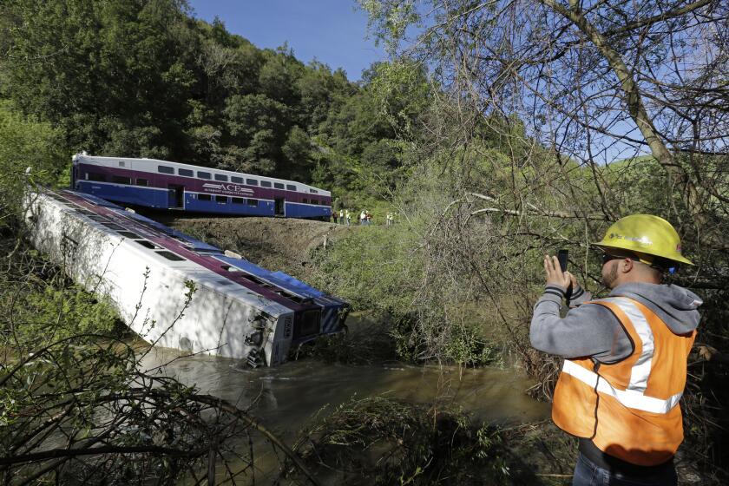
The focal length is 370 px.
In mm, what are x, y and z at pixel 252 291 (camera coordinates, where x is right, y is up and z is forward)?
(-2158, -932, 7090)

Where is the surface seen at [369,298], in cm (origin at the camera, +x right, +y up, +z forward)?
(13, -156, 1036)

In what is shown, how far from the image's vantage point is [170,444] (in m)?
2.17

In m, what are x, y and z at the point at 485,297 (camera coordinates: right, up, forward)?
(1.41, -0.63, 4.27)

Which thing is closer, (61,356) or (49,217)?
(61,356)

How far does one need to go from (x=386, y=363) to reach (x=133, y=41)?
2914 cm

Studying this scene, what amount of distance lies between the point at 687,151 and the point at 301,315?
5875 mm

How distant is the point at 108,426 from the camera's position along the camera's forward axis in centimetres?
221

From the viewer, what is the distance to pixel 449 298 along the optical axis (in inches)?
160

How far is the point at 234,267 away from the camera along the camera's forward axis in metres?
8.49

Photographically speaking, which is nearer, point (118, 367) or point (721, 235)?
point (118, 367)

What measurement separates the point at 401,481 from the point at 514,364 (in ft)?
15.7

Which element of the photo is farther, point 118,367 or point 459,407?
point 459,407

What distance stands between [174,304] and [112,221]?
12.8 ft

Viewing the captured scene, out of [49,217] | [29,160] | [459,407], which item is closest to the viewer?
[459,407]

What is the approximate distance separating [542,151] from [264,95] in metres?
35.4

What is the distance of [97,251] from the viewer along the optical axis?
817 centimetres

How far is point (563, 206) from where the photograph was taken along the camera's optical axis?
11.1ft

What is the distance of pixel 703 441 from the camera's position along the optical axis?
335 cm

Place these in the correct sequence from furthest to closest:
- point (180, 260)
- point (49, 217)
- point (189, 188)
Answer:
point (189, 188), point (49, 217), point (180, 260)

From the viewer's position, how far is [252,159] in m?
31.4

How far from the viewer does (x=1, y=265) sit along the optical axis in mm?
4879

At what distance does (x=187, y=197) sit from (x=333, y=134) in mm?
21909
